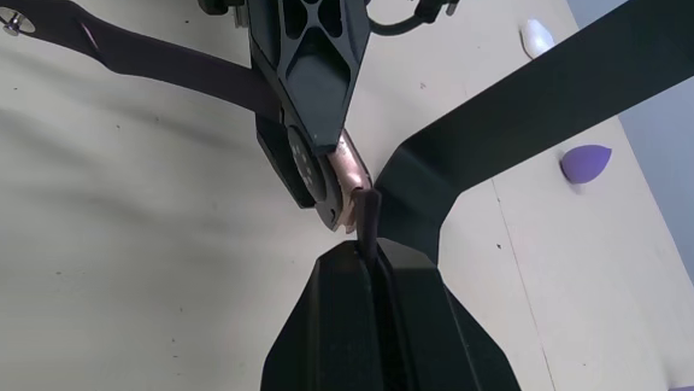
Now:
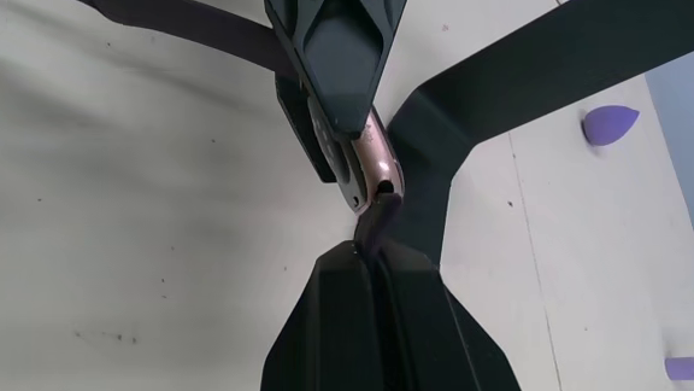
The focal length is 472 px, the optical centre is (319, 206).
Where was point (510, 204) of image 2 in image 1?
[498, 247]
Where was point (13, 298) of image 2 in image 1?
[36, 368]
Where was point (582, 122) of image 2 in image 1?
[560, 162]
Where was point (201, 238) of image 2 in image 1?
[208, 299]
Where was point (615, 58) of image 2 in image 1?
[576, 110]
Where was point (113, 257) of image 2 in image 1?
[128, 323]
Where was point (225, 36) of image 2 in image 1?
moved
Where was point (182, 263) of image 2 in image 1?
[192, 324]
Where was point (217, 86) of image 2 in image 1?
[216, 155]
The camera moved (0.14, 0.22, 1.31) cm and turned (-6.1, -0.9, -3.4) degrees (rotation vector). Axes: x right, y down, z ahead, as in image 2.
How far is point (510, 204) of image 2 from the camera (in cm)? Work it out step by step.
Match in image 1: (498, 247)
Lens distortion: small
Corrected for the turn = (498, 247) rotated by (6.1, 0.9, 3.4) degrees = (504, 208)
Parallax in x = 504 - 510 = -6 px, too small to triangulate
Depth ≈ 31.0 cm
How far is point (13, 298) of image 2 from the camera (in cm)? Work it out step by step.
Match in image 1: (36, 368)
Lens distortion: too large to triangulate
Depth ≈ 12.8 cm
